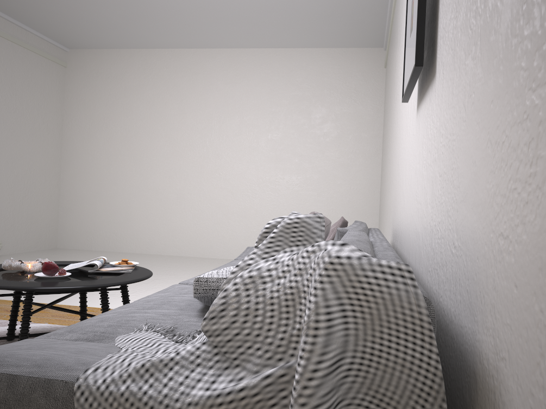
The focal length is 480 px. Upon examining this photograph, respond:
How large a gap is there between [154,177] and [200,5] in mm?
2827

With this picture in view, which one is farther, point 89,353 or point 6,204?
point 6,204

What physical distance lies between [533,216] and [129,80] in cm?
778

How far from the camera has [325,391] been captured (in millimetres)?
784

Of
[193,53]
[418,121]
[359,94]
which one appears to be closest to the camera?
[418,121]

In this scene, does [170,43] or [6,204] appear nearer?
[6,204]

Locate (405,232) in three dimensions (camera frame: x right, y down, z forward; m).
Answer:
(0.69, 0.15, 2.46)

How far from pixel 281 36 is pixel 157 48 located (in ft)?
6.87

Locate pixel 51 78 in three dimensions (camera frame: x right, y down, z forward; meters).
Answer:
(-3.41, -1.95, 7.56)

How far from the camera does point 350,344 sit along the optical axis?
2.77 feet

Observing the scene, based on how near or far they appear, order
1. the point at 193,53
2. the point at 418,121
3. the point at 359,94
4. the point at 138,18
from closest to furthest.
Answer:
the point at 418,121, the point at 138,18, the point at 359,94, the point at 193,53

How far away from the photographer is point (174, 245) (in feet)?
24.6

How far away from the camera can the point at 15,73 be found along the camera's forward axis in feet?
22.3

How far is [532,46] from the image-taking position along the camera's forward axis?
2.11 feet

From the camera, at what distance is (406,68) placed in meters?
2.07

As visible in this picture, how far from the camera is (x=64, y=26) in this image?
6826 mm

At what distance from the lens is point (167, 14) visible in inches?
243

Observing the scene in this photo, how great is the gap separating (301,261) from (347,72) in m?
6.50

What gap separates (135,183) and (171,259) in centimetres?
144

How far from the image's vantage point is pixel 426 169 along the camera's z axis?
1.74 meters

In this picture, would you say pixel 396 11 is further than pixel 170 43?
No

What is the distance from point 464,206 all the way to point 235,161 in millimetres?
6414

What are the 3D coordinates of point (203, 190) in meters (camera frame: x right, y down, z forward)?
(-1.07, -0.21, 7.43)
